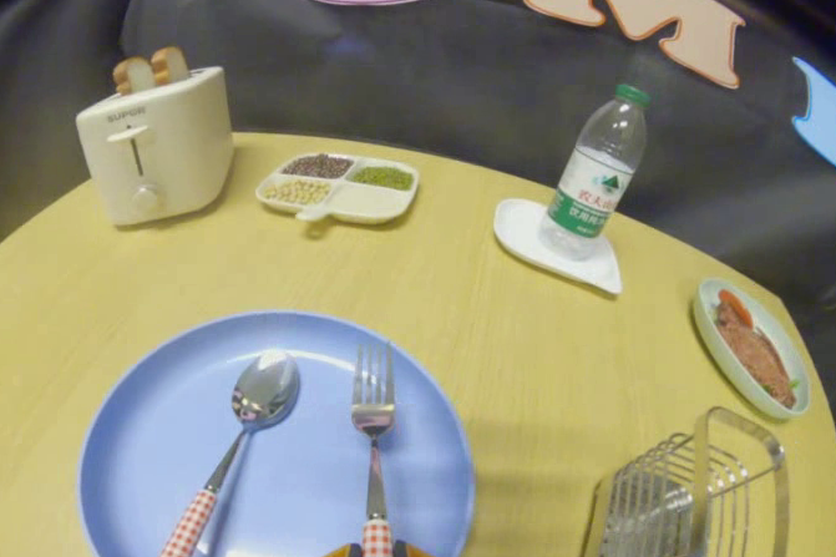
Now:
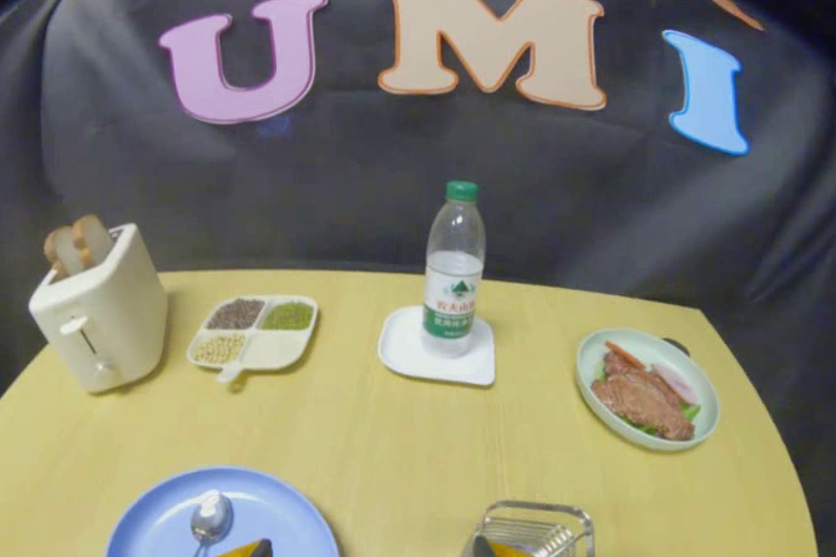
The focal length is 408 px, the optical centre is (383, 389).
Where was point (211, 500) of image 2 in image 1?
[270, 361]
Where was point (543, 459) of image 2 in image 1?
[667, 385]
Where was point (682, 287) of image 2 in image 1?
[771, 270]
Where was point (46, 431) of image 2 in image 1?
[48, 271]
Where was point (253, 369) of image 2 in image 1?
[340, 216]
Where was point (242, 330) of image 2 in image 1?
[327, 179]
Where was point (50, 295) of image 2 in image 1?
[109, 104]
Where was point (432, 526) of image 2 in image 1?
[562, 436]
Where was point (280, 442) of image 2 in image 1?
[372, 303]
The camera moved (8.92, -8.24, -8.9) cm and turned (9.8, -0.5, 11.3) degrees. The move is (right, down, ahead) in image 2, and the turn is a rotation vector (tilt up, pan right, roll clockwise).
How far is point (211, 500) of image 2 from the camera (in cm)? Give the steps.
Same point in image 1: (270, 361)
Lens distortion: too large to triangulate
Estimated depth ~ 33.5 cm
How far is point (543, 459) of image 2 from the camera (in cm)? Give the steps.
Same point in image 1: (667, 385)
Lens distortion: too large to triangulate
Estimated depth ~ 38.1 cm
